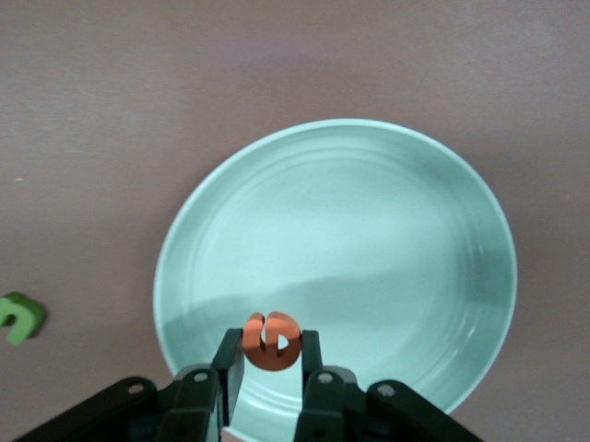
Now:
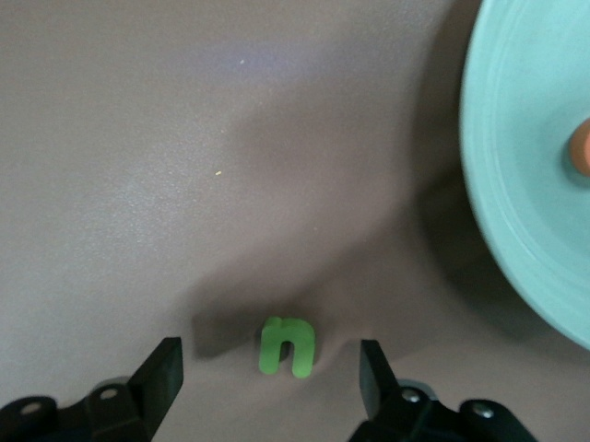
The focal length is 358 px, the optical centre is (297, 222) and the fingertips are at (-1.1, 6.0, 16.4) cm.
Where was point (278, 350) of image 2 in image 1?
[0, 319]
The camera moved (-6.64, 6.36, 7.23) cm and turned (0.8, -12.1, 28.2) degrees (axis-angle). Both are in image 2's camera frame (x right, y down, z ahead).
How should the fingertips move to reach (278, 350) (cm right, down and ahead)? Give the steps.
Same point in image 1: (0, 319)
Lens distortion: small
Without the rotation = (0, 319) rotated by (-0.8, 12.1, -28.2) degrees = (175, 410)
Shift in x = 175 - 278 = -103 px
Pixels from centre = 175 - 297 = -122 px
Depth = (focal length * move right - pixels from centre * move ahead) / shift = (358 * (-6.64) - (-122) * 7.23) / (-103) = (-2377.12 - (-882.06)) / (-103) = -1495.06 / (-103) = 14.5 cm
Right of the camera = (x - centre x) * depth / focal length = (278 - 297) * 14.5 / 358 = -0.8 cm
Down from the camera = (y - centre y) * depth / focal length = (350 - 222) * 14.5 / 358 = 5.2 cm
Offset = (right, down, depth) - fingertips = (-0.8, 5.2, 14.5) - (-1.1, 6.0, 16.4) = (0.3, -0.8, -1.9) cm
Between the fingers? yes
